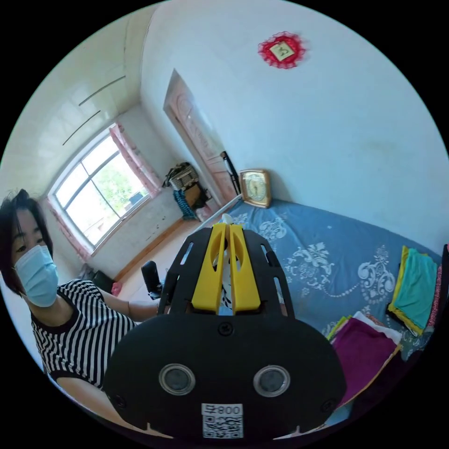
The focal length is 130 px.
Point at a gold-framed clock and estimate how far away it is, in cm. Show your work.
Location: (255, 183)
Edges: (253, 168), (257, 206)
Span in the image = √((257 - 253)² + (206 - 168)²) = 38 px
True span ≈ 38.8 cm
Depth = focal length × true span / span in the image = 130 × 38.8 / 38 = 132.7 cm
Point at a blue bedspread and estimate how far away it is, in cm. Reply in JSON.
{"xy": [336, 267], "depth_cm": 54.5}
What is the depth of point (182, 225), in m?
3.483
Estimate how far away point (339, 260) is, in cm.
55.4
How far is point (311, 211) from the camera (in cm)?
91.5
